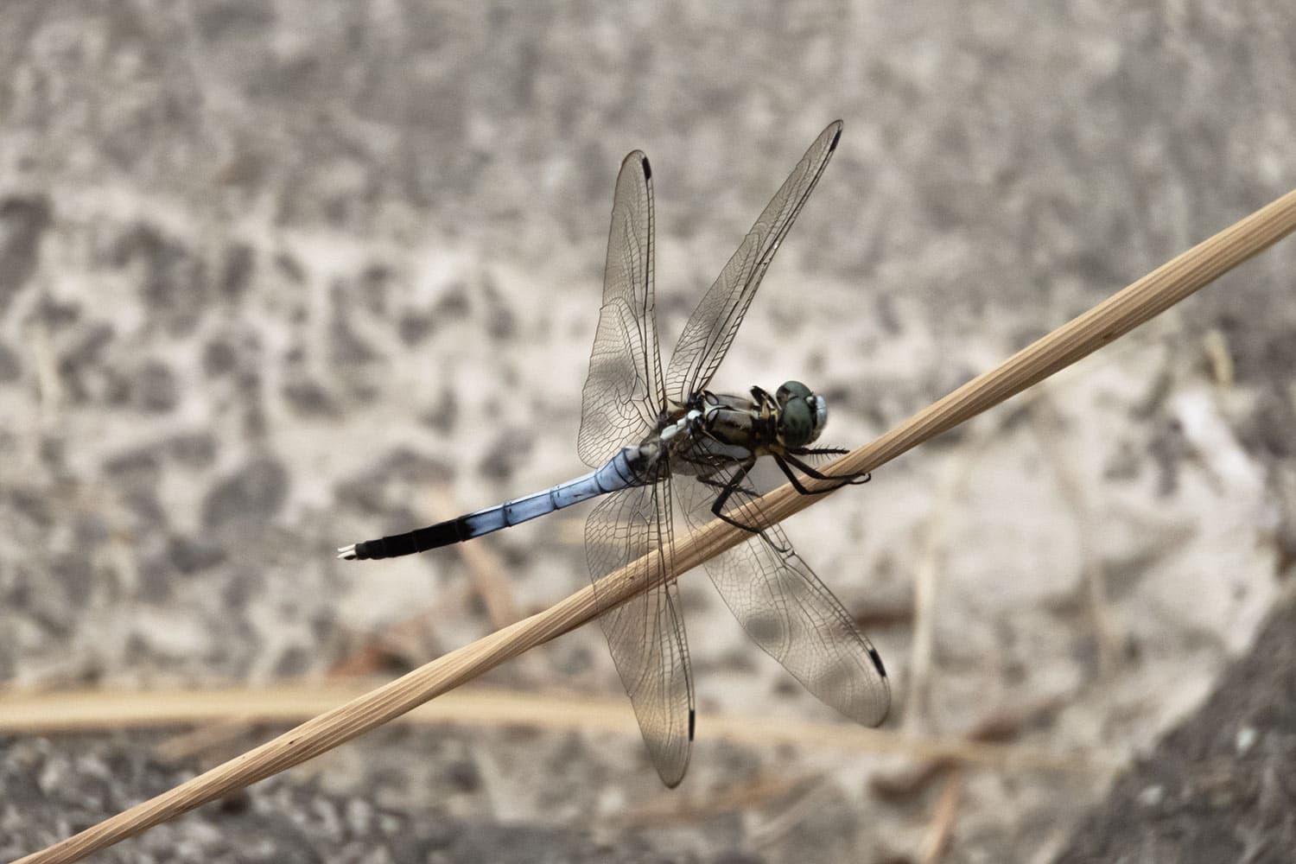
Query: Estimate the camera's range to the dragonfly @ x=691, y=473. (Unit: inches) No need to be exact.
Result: It's roughly 7 inches from the lens.
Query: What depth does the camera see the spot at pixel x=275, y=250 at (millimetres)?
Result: It's roughly 220 millimetres from the lens.
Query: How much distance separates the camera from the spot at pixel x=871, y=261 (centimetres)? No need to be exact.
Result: Maybe 23 centimetres.
